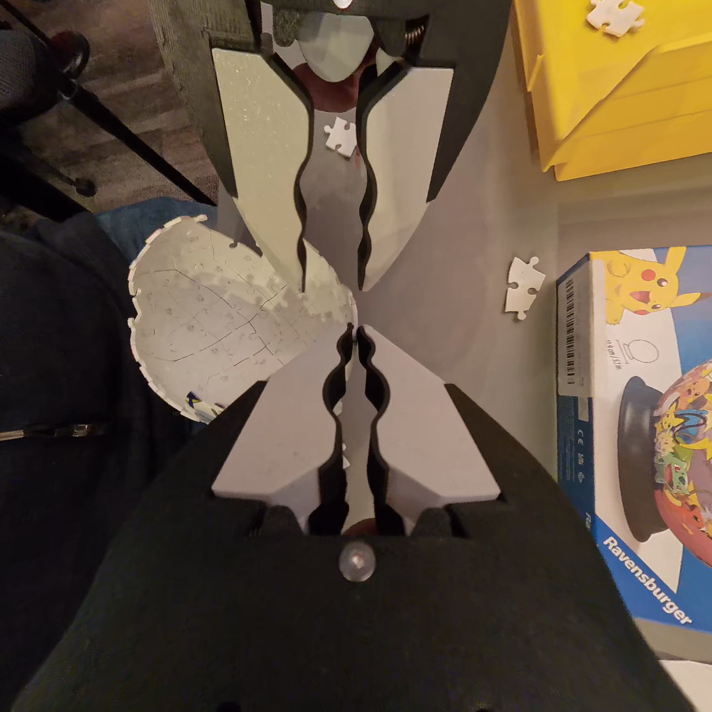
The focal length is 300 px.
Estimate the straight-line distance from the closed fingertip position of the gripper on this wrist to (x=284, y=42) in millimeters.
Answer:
102

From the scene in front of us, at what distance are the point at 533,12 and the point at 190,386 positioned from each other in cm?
32.9

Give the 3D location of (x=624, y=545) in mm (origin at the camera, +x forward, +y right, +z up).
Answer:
(153, 137, -97)

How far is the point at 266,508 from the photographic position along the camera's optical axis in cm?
6.2

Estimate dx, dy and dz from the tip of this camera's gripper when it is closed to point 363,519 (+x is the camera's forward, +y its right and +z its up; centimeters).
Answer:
(7.8, 0.5, -14.1)

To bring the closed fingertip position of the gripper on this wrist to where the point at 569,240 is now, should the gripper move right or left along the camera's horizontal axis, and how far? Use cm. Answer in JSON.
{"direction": "right", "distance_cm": 15.3}

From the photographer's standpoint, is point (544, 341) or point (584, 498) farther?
point (544, 341)

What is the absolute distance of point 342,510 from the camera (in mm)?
234

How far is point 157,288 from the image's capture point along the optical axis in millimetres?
188

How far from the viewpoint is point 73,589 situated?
206 millimetres

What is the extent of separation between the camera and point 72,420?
0.713 ft

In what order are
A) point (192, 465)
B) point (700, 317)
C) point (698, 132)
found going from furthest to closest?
1. point (698, 132)
2. point (700, 317)
3. point (192, 465)

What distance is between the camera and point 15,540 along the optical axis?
0.18m

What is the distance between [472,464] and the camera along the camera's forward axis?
0.230ft

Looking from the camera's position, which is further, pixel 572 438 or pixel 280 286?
pixel 280 286

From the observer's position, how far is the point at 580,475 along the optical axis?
17.3cm

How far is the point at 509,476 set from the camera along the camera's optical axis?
0.222 feet

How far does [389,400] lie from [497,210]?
0.21 metres

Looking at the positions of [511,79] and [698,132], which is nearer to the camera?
[698,132]

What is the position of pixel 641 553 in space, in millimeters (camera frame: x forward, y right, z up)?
(151, 144, -99)

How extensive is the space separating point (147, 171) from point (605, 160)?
5.188ft

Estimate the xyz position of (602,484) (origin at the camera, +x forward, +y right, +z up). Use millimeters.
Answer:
(158, 130, -68)

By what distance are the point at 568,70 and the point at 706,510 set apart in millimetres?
251

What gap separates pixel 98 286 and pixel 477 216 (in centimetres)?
34.0

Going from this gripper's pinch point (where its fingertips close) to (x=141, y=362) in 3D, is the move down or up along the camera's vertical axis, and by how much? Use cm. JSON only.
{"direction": "down", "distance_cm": 1.9}

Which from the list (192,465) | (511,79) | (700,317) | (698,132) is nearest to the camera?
(192,465)

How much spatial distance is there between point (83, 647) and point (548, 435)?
9.41 inches
